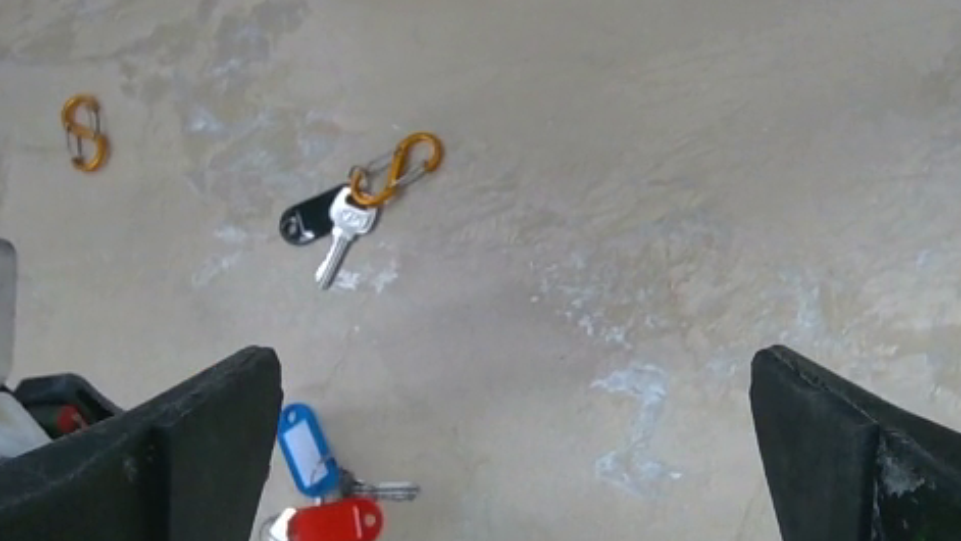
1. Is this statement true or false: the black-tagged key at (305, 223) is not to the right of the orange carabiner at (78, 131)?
false
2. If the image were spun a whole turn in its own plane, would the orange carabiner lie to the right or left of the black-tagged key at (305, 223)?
left
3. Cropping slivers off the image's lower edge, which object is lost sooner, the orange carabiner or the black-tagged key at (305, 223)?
the black-tagged key
